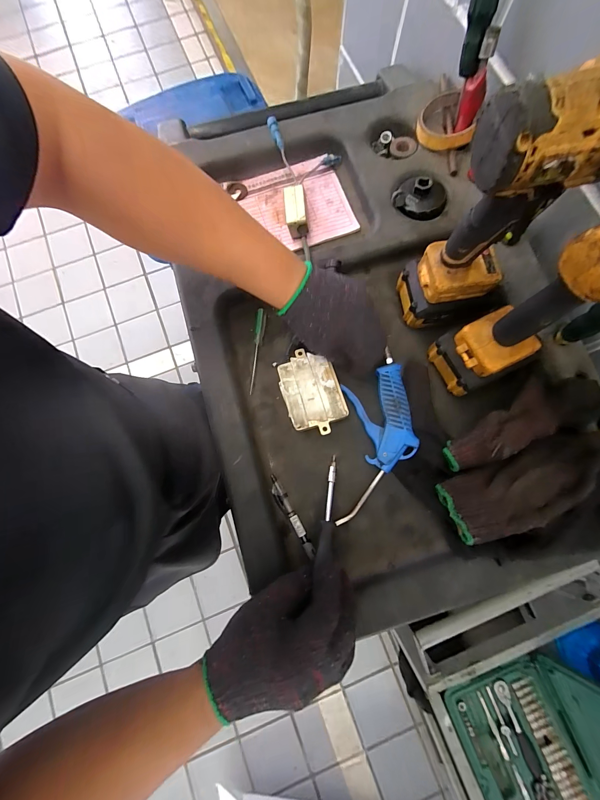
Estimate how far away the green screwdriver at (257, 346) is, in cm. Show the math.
Edge pixels: (261, 308), (251, 395)
True size parallel to the image plane ≈ 12.1 cm
Size in pixels = √((261 − 251)² + (395 − 308)²) = 88 px
Focal length ≈ 300 px
Depth = focal length × true size ÷ size in pixels = 300 × 12.1 ÷ 88 = 41.2 cm
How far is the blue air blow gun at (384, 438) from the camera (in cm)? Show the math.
Edge pixels: (388, 351), (337, 525)
True size parallel to the image plane ≈ 22.7 cm
Size in pixels = √((388 − 337)² + (525 − 351)²) = 181 px
Depth = focal length × true size ÷ size in pixels = 300 × 22.7 ÷ 181 = 37.6 cm
